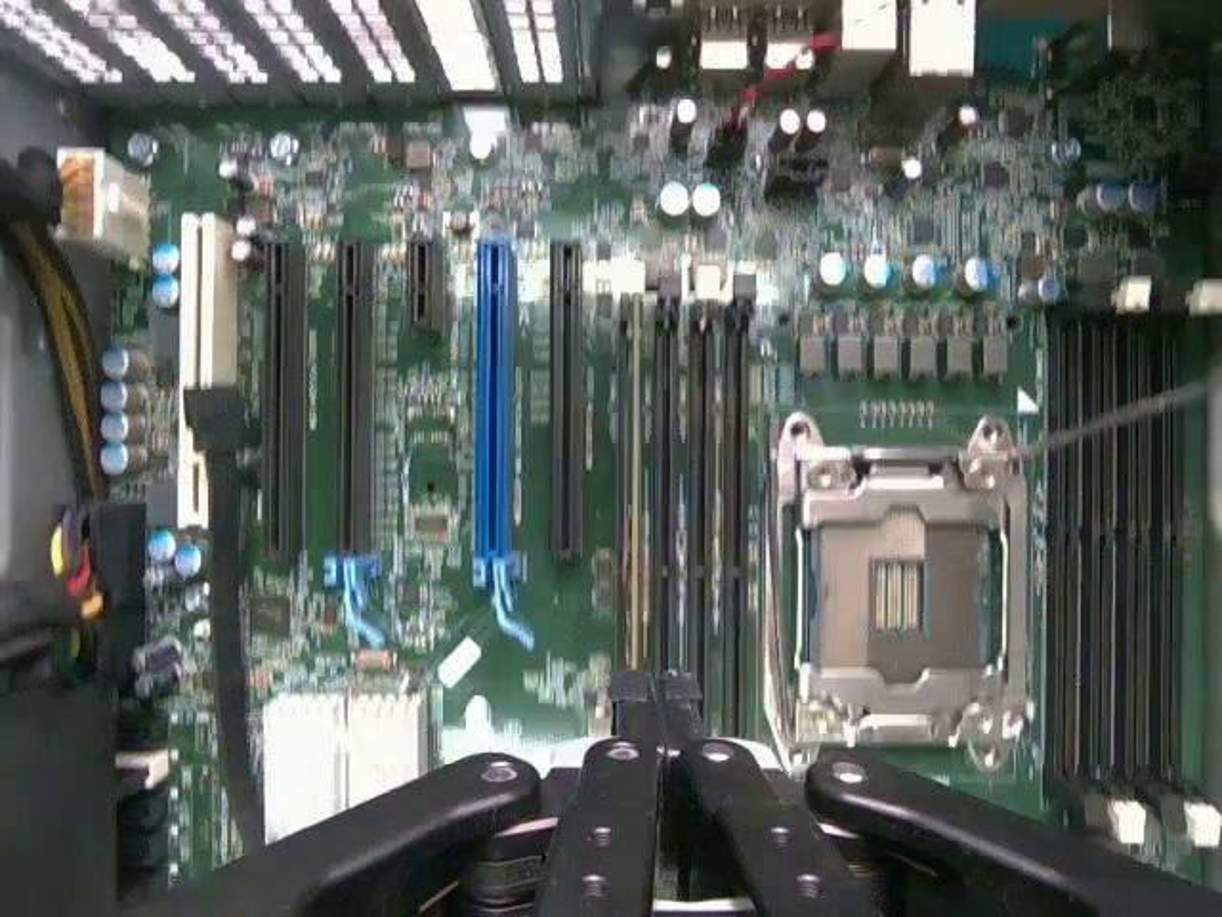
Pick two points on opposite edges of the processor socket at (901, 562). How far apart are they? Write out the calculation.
True span: about 8.4 cm
Opposite edges: (900, 448), (905, 742)
Span in the image = sqrt((905 - 900)^2 + (742 - 448)^2) = 294 px
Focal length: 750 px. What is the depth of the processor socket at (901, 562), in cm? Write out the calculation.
Depth = focal length * true span / span in the image = 750 * 8.4 / 294 = 21.4 cm
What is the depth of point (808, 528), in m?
0.21
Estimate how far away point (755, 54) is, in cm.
20.5
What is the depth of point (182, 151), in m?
0.22
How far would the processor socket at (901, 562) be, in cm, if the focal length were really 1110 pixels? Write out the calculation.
Depth = focal length * true span / span in the image = 1110 * 8.4 / 294 = 31.7 cm
